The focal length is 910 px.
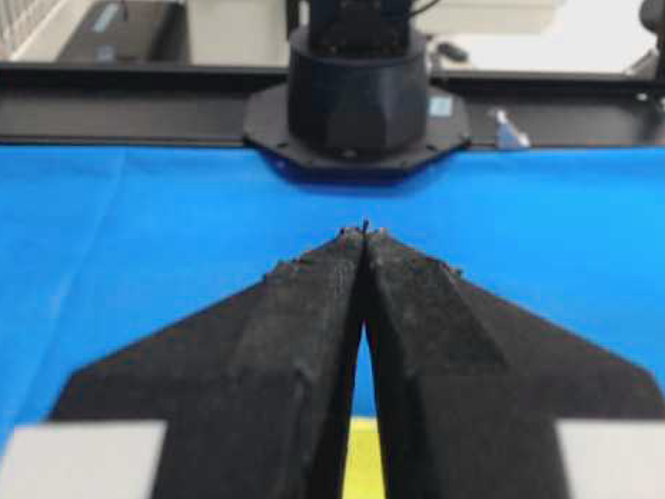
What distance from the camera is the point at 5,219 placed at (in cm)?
75.1

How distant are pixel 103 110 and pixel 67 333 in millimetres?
369

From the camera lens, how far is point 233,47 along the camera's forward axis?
158.8 centimetres

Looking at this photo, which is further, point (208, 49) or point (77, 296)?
point (208, 49)

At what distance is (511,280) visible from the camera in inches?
26.24

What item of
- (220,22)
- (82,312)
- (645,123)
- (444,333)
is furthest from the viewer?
(220,22)

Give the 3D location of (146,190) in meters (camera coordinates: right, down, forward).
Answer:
(-0.161, -0.051, 0.789)

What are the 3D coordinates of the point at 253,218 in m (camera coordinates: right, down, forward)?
(-0.065, -0.026, 0.748)

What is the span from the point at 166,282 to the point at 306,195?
0.528ft

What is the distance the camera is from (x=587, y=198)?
0.763 m

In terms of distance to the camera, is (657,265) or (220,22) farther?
(220,22)

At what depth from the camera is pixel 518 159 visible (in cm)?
81.3

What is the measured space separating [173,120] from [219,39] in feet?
2.356

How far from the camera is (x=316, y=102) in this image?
2.599 feet

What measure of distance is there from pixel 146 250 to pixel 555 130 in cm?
41.6

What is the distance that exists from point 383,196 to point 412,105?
92 mm

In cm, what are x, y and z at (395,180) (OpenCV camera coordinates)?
(5.5, -6.0, 79.3)

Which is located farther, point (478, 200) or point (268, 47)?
point (268, 47)

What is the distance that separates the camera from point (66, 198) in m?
0.778

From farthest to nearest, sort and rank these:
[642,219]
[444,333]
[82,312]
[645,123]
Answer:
[645,123] > [642,219] > [82,312] > [444,333]

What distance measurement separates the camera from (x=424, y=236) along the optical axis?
2.359 feet

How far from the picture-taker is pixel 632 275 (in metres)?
0.670

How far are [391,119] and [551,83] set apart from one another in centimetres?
24.4
